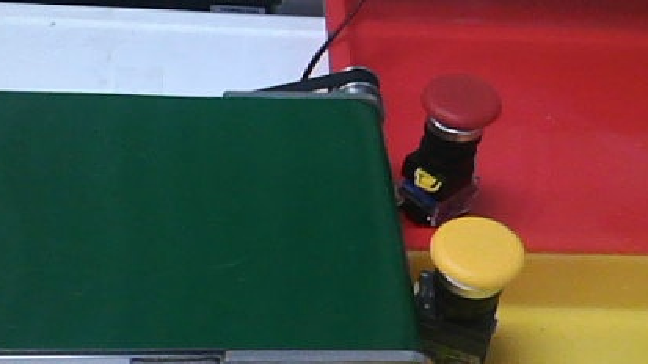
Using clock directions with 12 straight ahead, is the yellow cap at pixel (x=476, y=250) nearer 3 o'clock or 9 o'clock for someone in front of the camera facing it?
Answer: 9 o'clock
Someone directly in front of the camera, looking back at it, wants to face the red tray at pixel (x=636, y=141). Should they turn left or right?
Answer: left
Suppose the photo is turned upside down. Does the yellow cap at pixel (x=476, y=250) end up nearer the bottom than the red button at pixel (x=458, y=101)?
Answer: no
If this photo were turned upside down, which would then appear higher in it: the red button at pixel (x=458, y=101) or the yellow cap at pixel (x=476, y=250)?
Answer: the yellow cap
